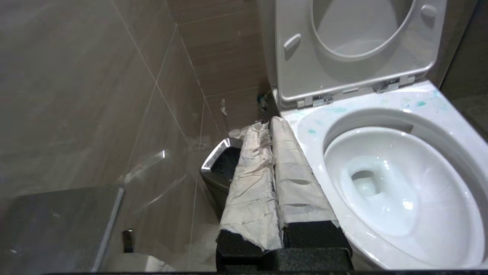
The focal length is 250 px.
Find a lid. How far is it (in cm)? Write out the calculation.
Location: (356, 45)
Endpoints: (276, 53), (437, 53)
Size in pixels = 437 − 276 = 161 px
Actual size ≈ 38.6 cm
Distance from the camera = focal length × actual size / size in pixels = 250 × 38.6 / 161 = 59.9 cm
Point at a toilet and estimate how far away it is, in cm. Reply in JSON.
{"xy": [395, 150], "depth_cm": 65.8}
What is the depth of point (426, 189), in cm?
58.7
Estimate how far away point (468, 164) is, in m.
0.501
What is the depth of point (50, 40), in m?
0.300
